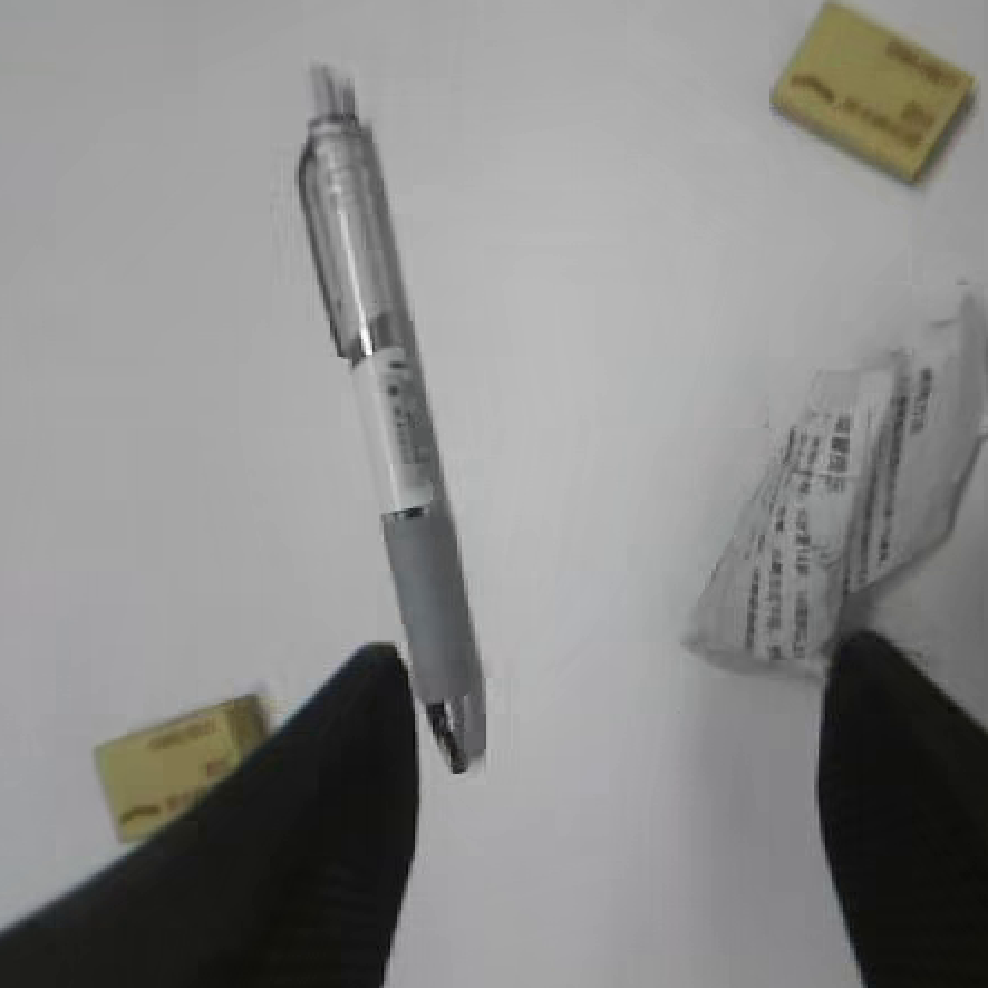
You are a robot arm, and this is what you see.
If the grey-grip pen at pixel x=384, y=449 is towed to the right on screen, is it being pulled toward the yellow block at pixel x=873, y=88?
yes

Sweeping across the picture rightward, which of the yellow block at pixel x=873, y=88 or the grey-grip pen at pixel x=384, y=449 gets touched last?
the yellow block

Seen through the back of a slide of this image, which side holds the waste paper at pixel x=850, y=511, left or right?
left

